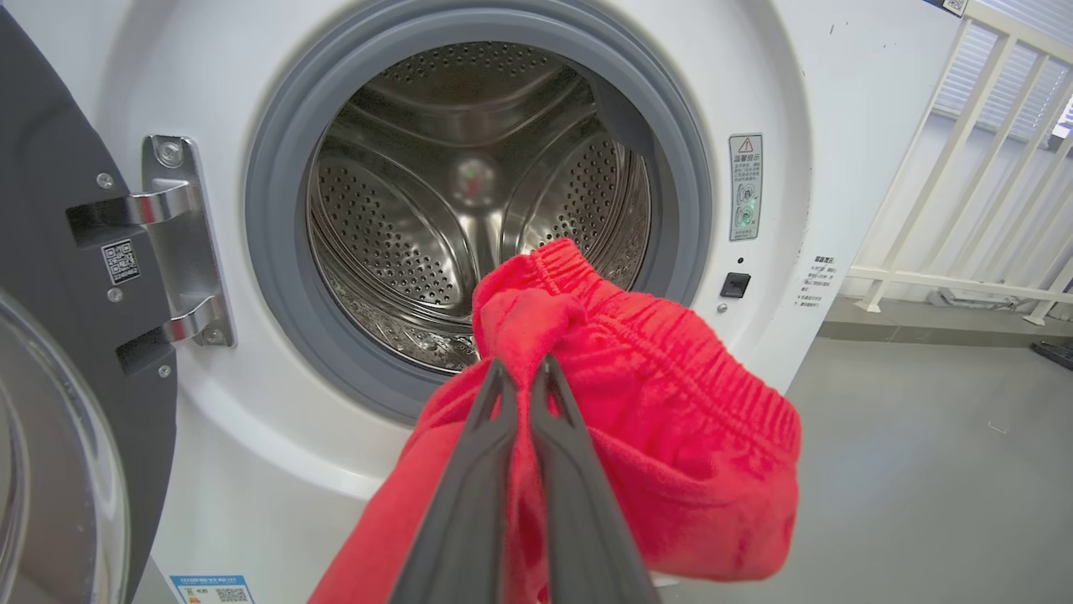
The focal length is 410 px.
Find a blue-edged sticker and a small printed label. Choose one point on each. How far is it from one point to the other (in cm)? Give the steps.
Blue-edged sticker: pixel (210, 584), depth ≈ 36.1 cm
Small printed label: pixel (747, 145), depth ≈ 27.3 cm
Offset across the image ≈ 57.7 cm
Depth offset = 36.1 - 27.3 = 8.8 cm
Straight-line distance = √(offset across the image² + depth offset²) = √(57.7² + 8.8²) = 58.4 cm
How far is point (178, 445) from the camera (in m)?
0.290
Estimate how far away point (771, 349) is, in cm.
35.4
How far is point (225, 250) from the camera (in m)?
0.252
